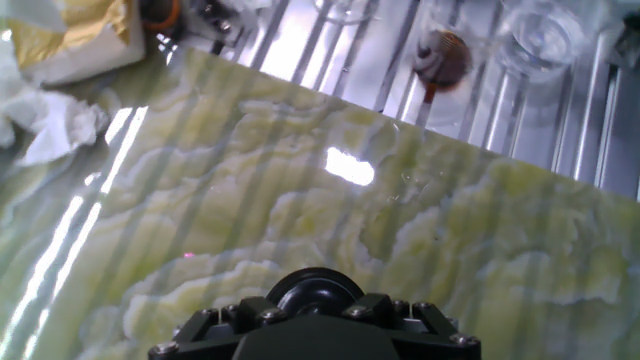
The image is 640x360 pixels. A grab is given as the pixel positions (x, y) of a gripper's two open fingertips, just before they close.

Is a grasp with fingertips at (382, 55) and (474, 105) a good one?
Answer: No

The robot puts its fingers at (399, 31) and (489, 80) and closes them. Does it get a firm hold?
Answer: Yes

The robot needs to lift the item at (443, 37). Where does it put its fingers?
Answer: [[424, 83], [457, 32]]

